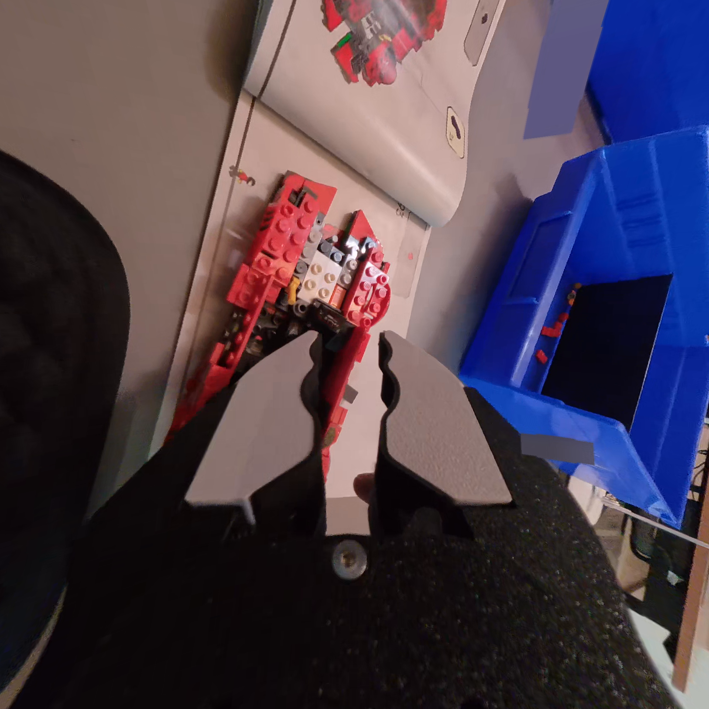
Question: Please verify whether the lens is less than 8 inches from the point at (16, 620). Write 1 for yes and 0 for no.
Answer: 1

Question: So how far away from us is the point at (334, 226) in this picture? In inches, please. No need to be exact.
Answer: 6 inches.

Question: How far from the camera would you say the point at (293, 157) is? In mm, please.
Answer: 143 millimetres.

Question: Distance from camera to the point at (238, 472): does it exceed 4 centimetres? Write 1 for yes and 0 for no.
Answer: 1

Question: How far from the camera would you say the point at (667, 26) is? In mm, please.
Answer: 245 millimetres.

